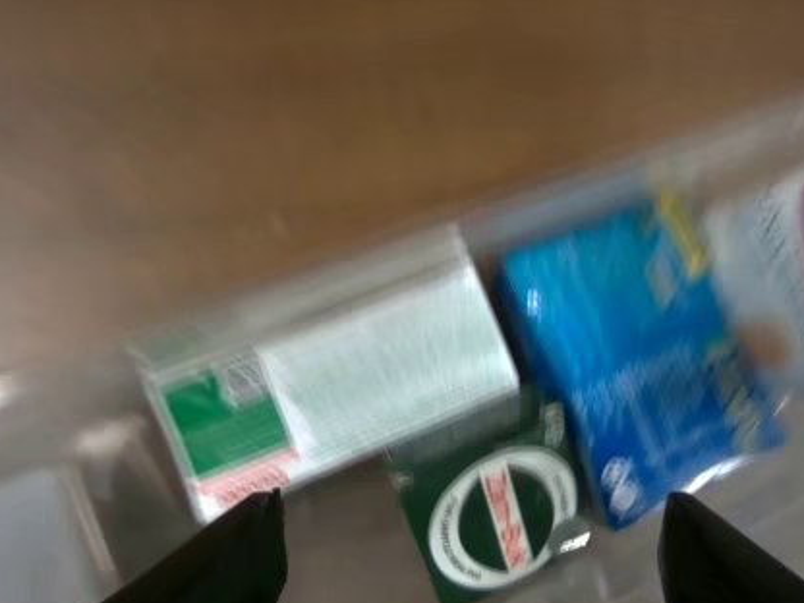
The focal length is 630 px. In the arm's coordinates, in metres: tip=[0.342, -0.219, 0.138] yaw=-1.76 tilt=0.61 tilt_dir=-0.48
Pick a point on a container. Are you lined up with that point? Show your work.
Container: at (53, 431)
Spot straight below the gripper: (404, 445)
Gap right in the picture ≈ -0.119 m
Gap up in the picture ≈ 0.001 m
Picture right, in the arm's axes = (cos(yaw), sin(yaw)) = (cos(-1.76), sin(-1.76)) = (-0.188, -0.982)
Picture up, in the arm's axes = (-sin(yaw), cos(yaw)) = (0.982, -0.188)
Move = gap right × picture right + gap up × picture up = -0.119 × (-0.188, -0.982) + 0.001 × (0.982, -0.188) = (0.023, 0.117) m
Goal = tip + move = (0.342, -0.219) + (0.023, 0.117) = (0.365, -0.102) m
Distance to move = √(0.023² + 0.117²) = 0.119 m
Lined up (within 0.02 m)? 0.119 ≥ 0.02, so no
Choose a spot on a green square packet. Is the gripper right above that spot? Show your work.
Green square packet: at (486, 476)
Spot straight below the gripper: (404, 445)
Gap right in the picture ≈ 0.025 m
Gap up in the picture ≈ -0.008 m
Picture right, in the arm's axes = (cos(yaw), sin(yaw)) = (cos(-1.76), sin(-1.76)) = (-0.188, -0.982)
Picture up, in the arm's axes = (-sin(yaw), cos(yaw)) = (0.982, -0.188)
Move = gap right × picture right + gap up × picture up = 0.025 × (-0.188, -0.982) + (-0.008) × (0.982, -0.188) = (-0.013, -0.023) m
Goal = tip + move = (0.342, -0.219) + (-0.013, -0.023) = (0.329, -0.242) m
Distance to move = √((-0.013)² + (-0.023)²) = 0.026 m
Lined up (within 0.02 m)? 0.026 ≥ 0.02, so no
